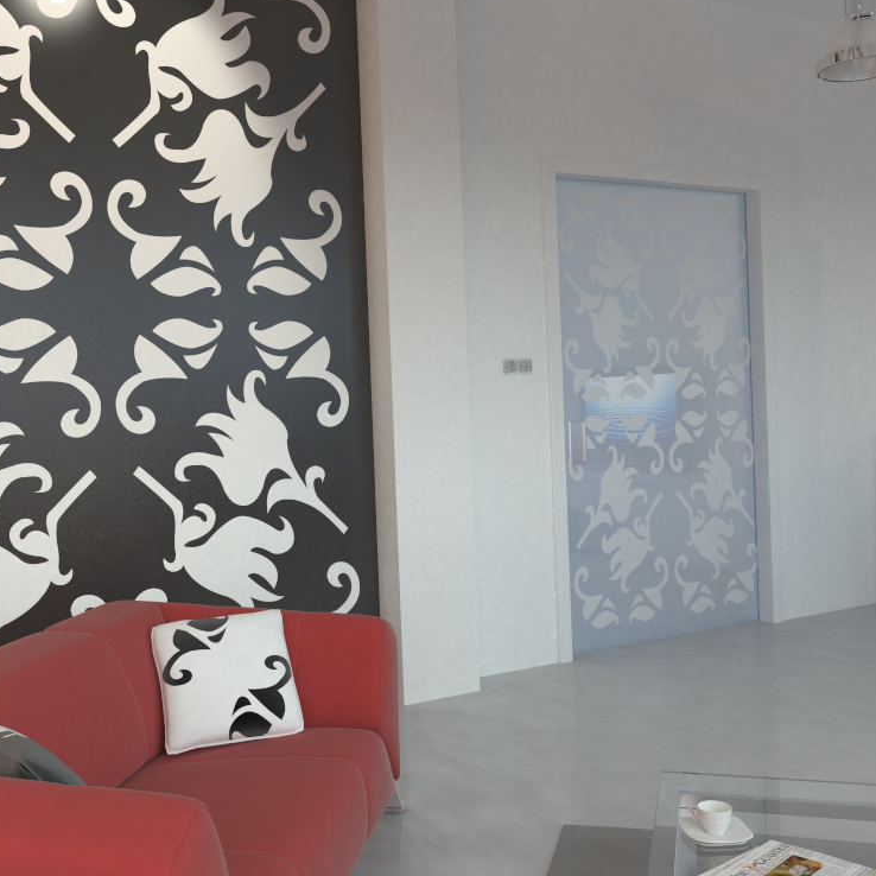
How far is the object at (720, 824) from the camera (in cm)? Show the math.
Edge pixels: (679, 816), (753, 835)
Actual size ≈ 18.0 cm
Size in pixels = √((753 − 679)² + (835 − 816)²) = 76 px
Focal length ≈ 1050 px
Depth = focal length × actual size ÷ size in pixels = 1050 × 18.0 ÷ 76 = 248.7 cm
